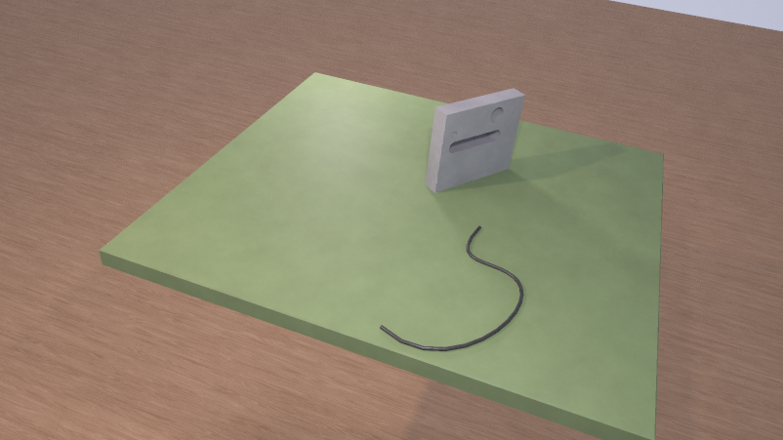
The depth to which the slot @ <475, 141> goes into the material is 2.1 cm.
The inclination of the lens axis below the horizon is 37°.
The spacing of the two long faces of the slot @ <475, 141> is 2.1 cm.
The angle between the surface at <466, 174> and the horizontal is 90°.
